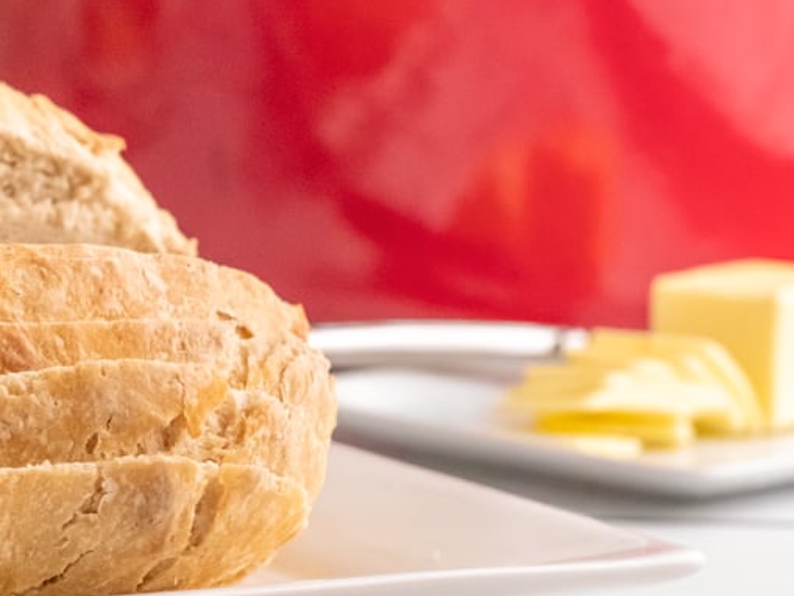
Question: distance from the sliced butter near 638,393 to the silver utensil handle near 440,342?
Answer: 6.7 centimetres.

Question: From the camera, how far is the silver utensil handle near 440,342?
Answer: 92.3 centimetres.

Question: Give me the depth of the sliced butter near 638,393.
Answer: 86.8 centimetres.

